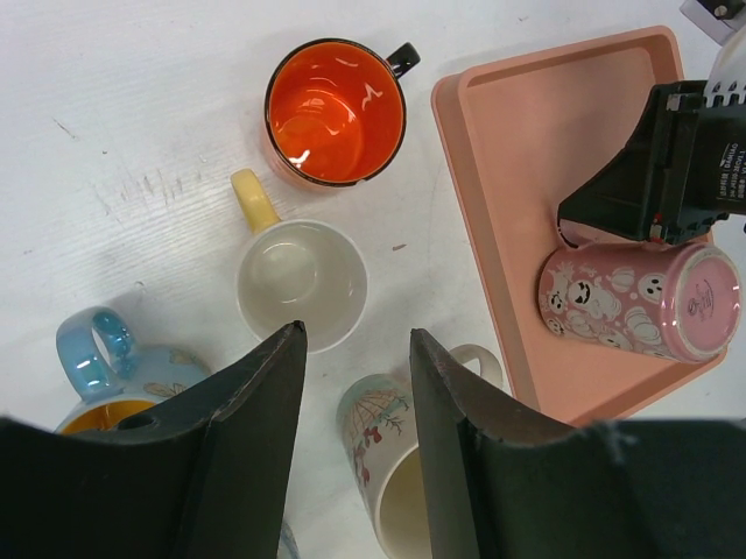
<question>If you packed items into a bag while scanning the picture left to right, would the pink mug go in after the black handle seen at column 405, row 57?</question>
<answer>yes</answer>
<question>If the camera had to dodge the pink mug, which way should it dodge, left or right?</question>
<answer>left</answer>
